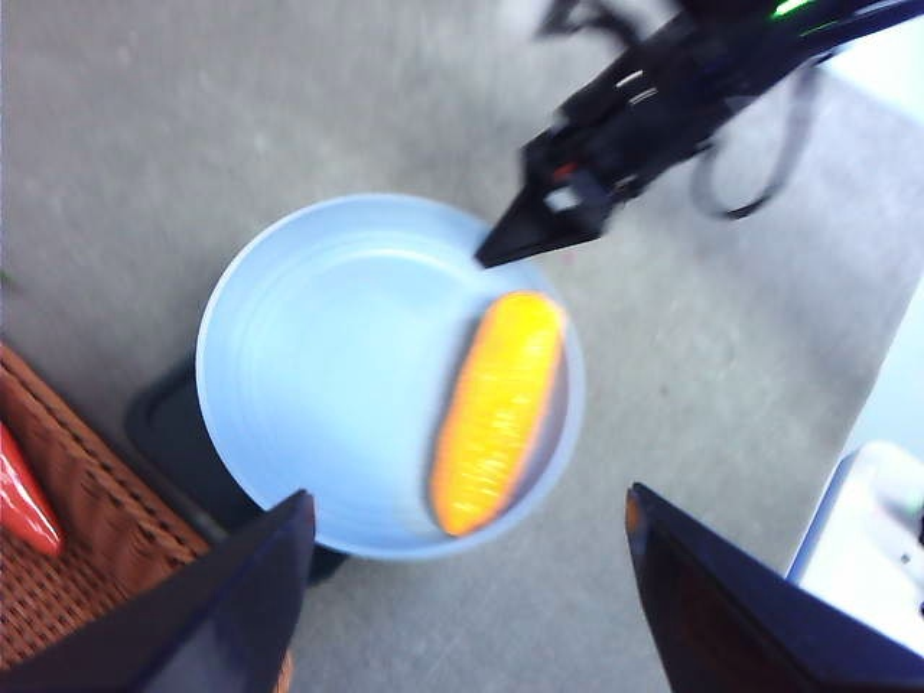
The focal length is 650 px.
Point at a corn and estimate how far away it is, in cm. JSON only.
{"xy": [498, 410], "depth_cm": 37.1}
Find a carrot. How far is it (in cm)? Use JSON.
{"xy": [22, 493], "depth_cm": 34.4}
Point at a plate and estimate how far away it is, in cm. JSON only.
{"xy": [332, 363], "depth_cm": 39.5}
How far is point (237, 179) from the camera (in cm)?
53.8
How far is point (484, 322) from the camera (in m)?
0.408
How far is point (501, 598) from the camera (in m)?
0.400
